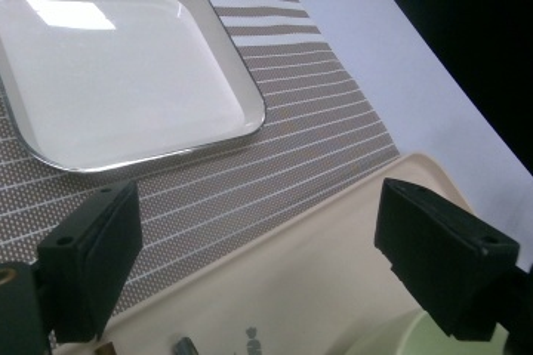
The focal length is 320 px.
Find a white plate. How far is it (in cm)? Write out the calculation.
Location: (131, 89)
Opposite edges: (3, 85), (255, 85)
Size in the image = 255 - 3 = 252 px
Physical size ≈ 15.4 cm
Distance from the camera = focal length · physical size / size in the image = 320 · 15.4 / 252 = 19.6 cm
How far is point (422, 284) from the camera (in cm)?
8.0
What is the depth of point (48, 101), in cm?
17.3
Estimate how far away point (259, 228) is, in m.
0.200
